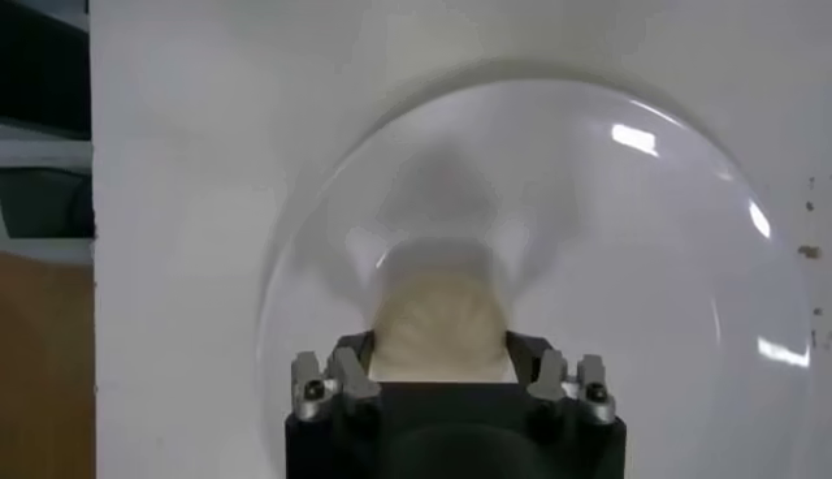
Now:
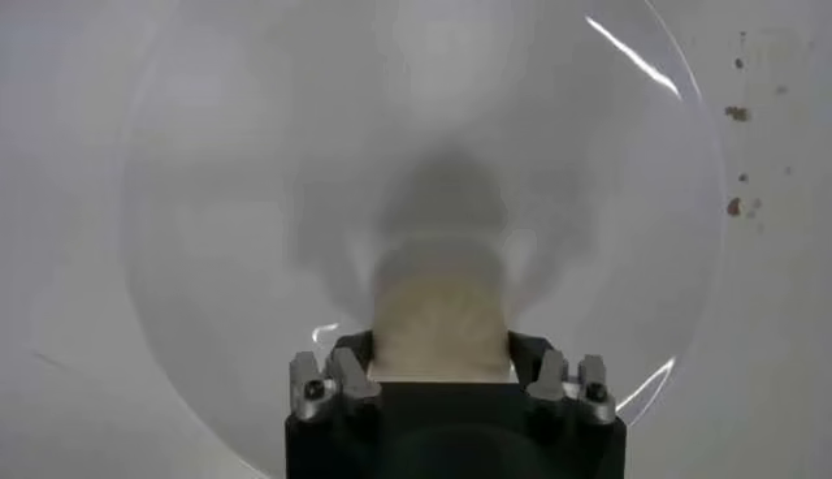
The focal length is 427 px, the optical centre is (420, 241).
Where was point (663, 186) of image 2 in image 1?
[747, 327]
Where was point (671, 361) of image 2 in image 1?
out of view
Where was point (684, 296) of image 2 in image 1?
[772, 430]
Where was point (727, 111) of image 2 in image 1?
[800, 249]
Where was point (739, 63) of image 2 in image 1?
[809, 205]
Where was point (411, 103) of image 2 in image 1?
[517, 255]
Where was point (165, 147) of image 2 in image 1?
[301, 306]
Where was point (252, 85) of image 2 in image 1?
[378, 246]
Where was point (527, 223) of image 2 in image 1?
[621, 359]
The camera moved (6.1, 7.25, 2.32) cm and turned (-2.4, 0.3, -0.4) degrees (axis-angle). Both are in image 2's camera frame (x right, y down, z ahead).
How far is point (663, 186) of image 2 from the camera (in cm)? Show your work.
In image 1: (747, 327)
Lens distortion: small
Without the rotation = (747, 327) rotated by (2.4, -0.3, 0.4) degrees = (740, 310)
Disparity in y = 310 - 186 = 124 px
Pixels from centre = 310 - 241 = 69 px
Depth = (focal length · move down - pixels from centre · move ahead) / disparity = (427 · 7.25 - 69 · 2.32) / 124 = (3095.75 - 160.08) / 124 = 2935.67 / 124 = 23.7 cm
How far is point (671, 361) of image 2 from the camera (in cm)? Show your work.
In image 1: out of view, so can't triangulate
Estimated depth ≈ 24.2 cm
